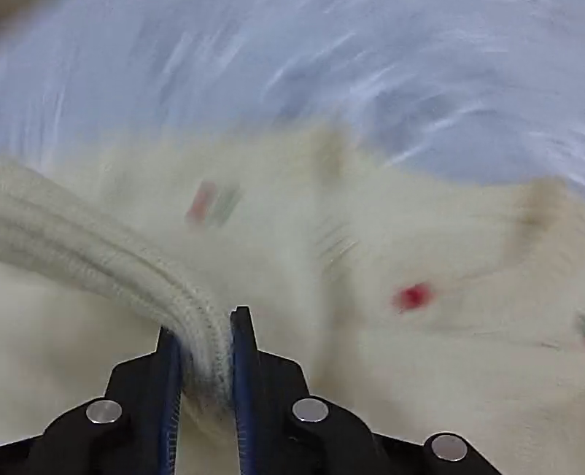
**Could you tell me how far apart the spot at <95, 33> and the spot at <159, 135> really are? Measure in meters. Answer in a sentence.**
The actual distance between the spot at <95, 33> and the spot at <159, 135> is close to 0.235 m.

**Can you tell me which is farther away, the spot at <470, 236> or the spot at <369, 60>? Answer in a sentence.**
Checking the spot at <470, 236> against the spot at <369, 60>, the farther from the camera turns out to be the spot at <369, 60>.

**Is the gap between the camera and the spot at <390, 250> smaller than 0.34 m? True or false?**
True

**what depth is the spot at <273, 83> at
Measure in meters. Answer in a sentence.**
The estimated depth of the spot at <273, 83> from the camera is 0.327 m.

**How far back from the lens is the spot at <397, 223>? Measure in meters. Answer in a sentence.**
Measured from the camera, the spot at <397, 223> is 0.238 m away.

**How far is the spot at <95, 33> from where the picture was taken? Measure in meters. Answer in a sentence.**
The distance from the camera to the spot at <95, 33> is 0.426 m.

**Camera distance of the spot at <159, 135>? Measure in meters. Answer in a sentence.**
The spot at <159, 135> has a depth from the camera of 0.297 m.

